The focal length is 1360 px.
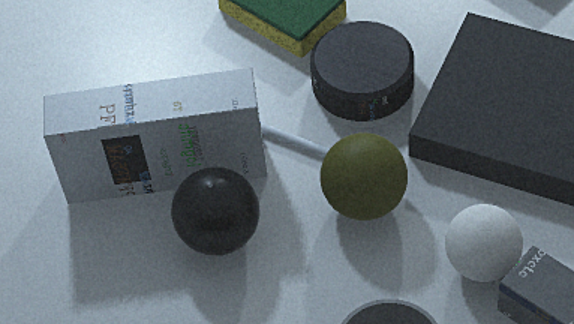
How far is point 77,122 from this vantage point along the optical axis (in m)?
1.012

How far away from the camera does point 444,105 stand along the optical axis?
107.0cm

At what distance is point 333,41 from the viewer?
1.112m

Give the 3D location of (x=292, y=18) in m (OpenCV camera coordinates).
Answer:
(0.005, -0.120, 1.140)

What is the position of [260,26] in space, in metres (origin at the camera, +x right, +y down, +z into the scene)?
(-0.023, -0.116, 1.158)

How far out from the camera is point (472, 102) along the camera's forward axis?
3.511 ft

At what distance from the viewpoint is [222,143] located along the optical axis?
1037mm

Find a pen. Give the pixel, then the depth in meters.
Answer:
[294, 140], 1.089 meters

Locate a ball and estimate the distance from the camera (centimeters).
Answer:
(215,210), 98.9 centimeters

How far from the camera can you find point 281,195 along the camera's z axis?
106.7 centimetres

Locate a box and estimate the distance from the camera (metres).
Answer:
(541,114), 1.058 metres

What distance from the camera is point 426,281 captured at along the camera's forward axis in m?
1.011

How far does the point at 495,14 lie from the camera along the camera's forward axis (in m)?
1.163
